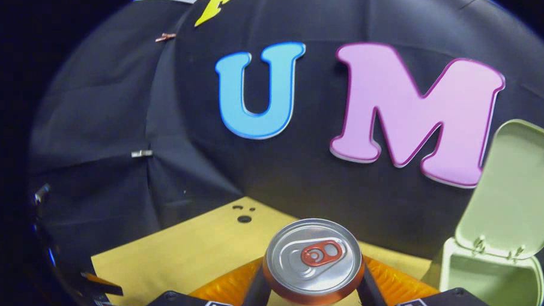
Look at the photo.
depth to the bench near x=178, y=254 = 45 cm
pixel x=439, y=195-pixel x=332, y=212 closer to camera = Pixel x=439, y=195
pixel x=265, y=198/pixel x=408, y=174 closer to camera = Pixel x=408, y=174
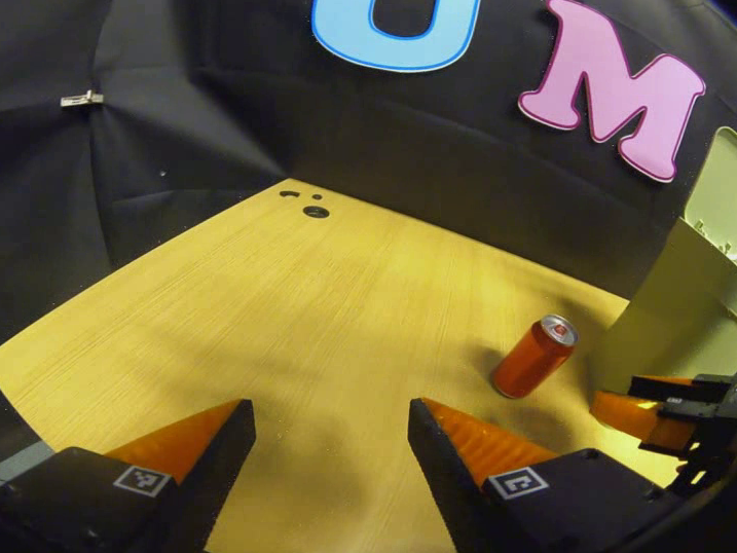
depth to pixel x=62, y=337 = 23 cm
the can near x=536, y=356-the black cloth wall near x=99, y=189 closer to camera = The can
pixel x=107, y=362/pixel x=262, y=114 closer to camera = Pixel x=107, y=362
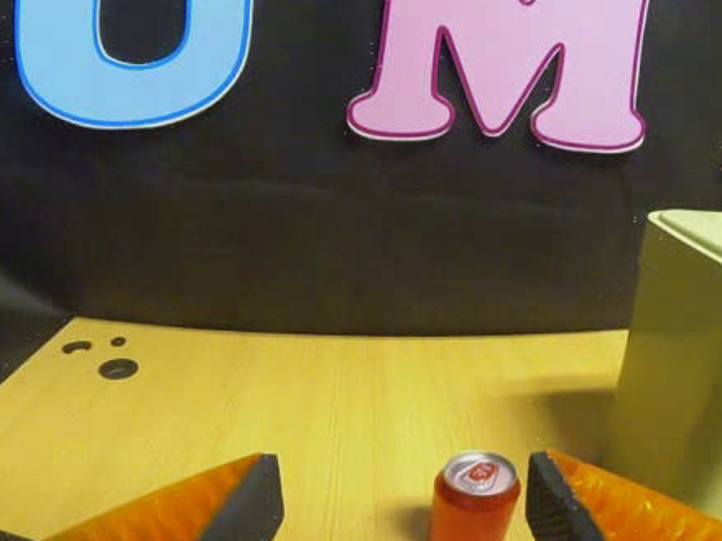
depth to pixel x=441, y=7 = 48 cm
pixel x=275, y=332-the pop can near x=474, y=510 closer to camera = The pop can near x=474, y=510
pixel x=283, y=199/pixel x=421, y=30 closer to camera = Pixel x=421, y=30
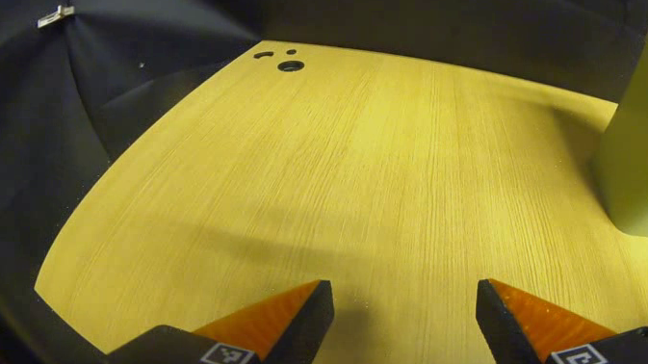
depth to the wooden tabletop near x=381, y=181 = 35 cm
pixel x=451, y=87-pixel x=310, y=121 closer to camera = Pixel x=310, y=121
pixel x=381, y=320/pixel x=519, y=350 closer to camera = Pixel x=519, y=350
